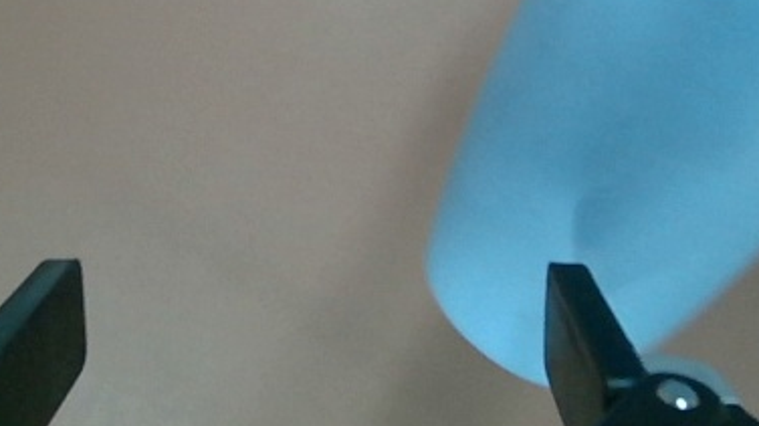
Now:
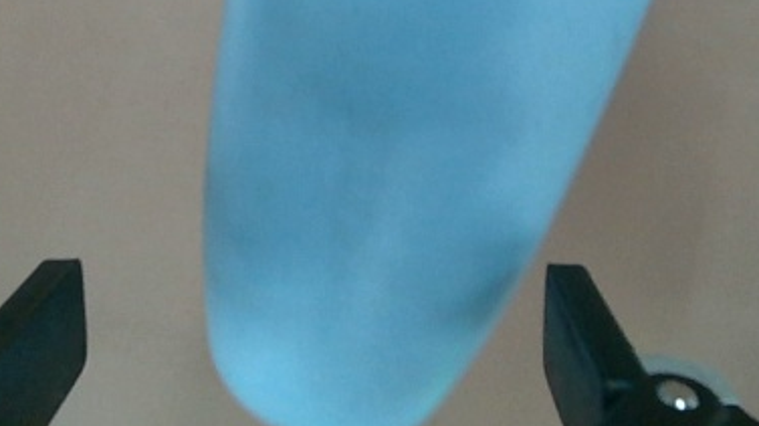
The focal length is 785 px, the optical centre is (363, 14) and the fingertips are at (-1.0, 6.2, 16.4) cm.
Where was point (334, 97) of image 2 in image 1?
[619, 83]
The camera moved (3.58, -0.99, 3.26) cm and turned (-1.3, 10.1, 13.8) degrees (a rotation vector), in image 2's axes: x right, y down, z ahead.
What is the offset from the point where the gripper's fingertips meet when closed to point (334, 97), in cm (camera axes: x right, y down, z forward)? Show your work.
In image 1: (619, 83)
Lens distortion: small
With the camera's turn undone = (619, 83) rotated by (1.3, -10.1, -13.8) degrees = (480, 19)
Parallax in x = 480 - 334 = 146 px
Pixels from centre = 480 - 363 = 117 px
Depth = (focal length * move right - pixels from centre * move ahead) / parallax = (785 * 3.58 - 117 * 3.26) / 146 = (2810.3 - 381.42) / 146 = 2428.88 / 146 = 16.6 cm
Right of the camera = (x - centre x) * depth / focal length = (334 - 363) * 16.6 / 785 = -0.6 cm
Down from the camera = (y - centre y) * depth / focal length = (97 - 14) * 16.6 / 785 = 1.8 cm
From the fingertips = (right, down, depth) - fingertips = (-0.6, 1.8, 16.6) - (-1.0, 6.2, 16.4) = (0.4, -4.4, 0.2) cm
Between the fingers? no
